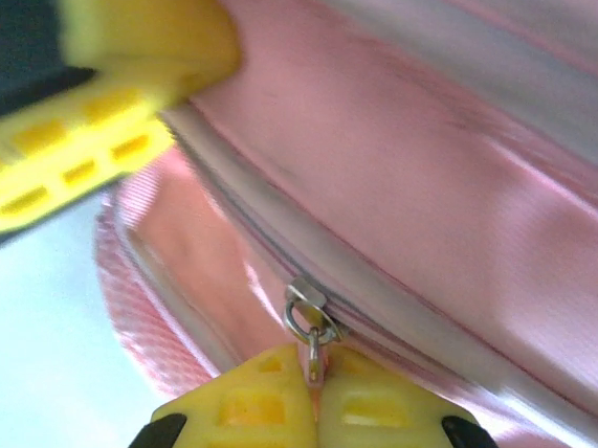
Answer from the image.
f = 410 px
depth of the spot at pixel <97, 427>
(in cm) No need to be exact. Return JSON. Answer: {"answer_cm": 21}
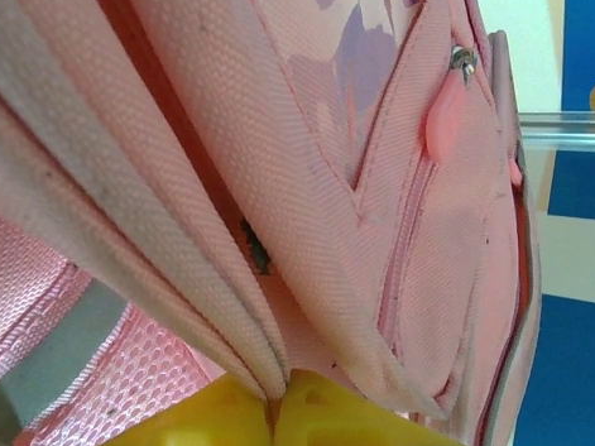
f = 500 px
depth of the spot at pixel <173, 195>
(in cm) No need to be exact. Return JSON. Answer: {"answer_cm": 7}
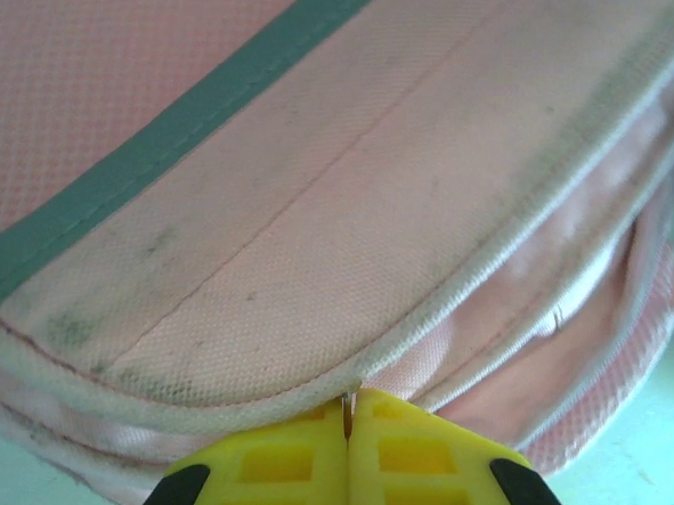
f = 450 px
depth of the spot at pixel <396, 143>
(in cm) No need to be exact. Return JSON. Answer: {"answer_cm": 9}
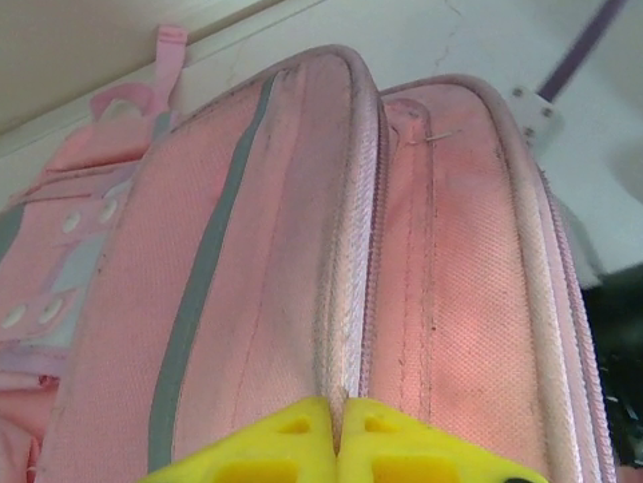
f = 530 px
depth of the spot at pixel <567, 365>
(in cm) No need to be exact. Return JSON. Answer: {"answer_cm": 10}
